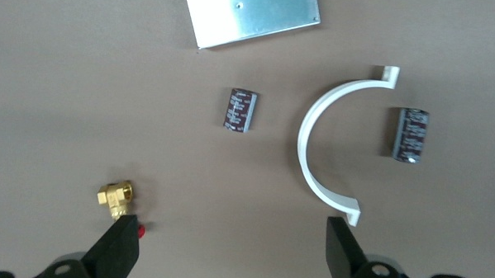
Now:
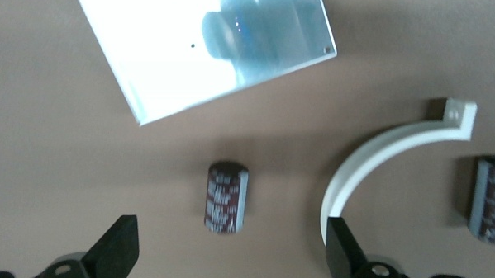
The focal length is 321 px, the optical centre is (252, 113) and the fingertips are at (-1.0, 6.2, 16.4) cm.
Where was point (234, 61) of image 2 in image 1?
[260, 18]
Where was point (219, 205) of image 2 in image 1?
[236, 110]
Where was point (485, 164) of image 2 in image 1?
[404, 110]
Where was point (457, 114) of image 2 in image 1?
[388, 74]
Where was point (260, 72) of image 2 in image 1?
[275, 26]
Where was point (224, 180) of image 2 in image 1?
[242, 94]
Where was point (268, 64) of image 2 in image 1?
[280, 22]
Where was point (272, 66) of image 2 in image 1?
[282, 24]
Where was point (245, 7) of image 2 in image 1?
out of view
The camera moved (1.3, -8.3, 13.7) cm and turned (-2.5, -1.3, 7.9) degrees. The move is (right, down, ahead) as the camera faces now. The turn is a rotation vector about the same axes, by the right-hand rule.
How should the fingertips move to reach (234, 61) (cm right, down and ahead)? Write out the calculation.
In image 1: (260, 18)
Lens distortion: small
Without the rotation = (260, 18) rotated by (2.5, 1.3, -7.9) degrees = (253, 2)
Parallax in y = 2 - 61 = -59 px
Pixels from centre = 2 - 113 = -111 px
Depth = (focal length * move down - pixels from centre * move ahead) / parallax = (321 * (-8.3) - (-111) * 13.7) / (-59) = (-2664.3 - (-1520.7)) / (-59) = -1143.6 / (-59) = 19.4 cm
Right of the camera = (x - centre x) * depth / focal length = (234 - 252) * 19.4 / 321 = -1.1 cm
Down from the camera = (y - centre y) * depth / focal length = (61 - 113) * 19.4 / 321 = -3.1 cm
Offset = (right, down, depth) - fingertips = (-1.1, -3.1, 19.4) - (-1.0, 6.2, 16.4) = (-0.1, -9.3, 3.0) cm
Between the fingers? no
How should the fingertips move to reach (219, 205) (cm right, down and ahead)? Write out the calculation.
In image 1: (236, 110)
Lens distortion: small
Without the rotation = (236, 110) rotated by (2.5, 1.3, -7.9) degrees = (242, 98)
Parallax in y = 98 - 205 = -107 px
Pixels from centre = 98 - 113 = -15 px
Depth = (focal length * move down - pixels from centre * move ahead) / parallax = (321 * (-8.3) - (-15) * 13.7) / (-107) = (-2664.3 - (-205.5)) / (-107) = -2458.8 / (-107) = 23.0 cm
Right of the camera = (x - centre x) * depth / focal length = (219 - 252) * 23.0 / 321 = -2.4 cm
Down from the camera = (y - centre y) * depth / focal length = (205 - 113) * 23.0 / 321 = 6.6 cm
Offset = (right, down, depth) - fingertips = (-2.4, 6.6, 23.0) - (-1.0, 6.2, 16.4) = (-1.4, 0.4, 6.6) cm
Between the fingers? no
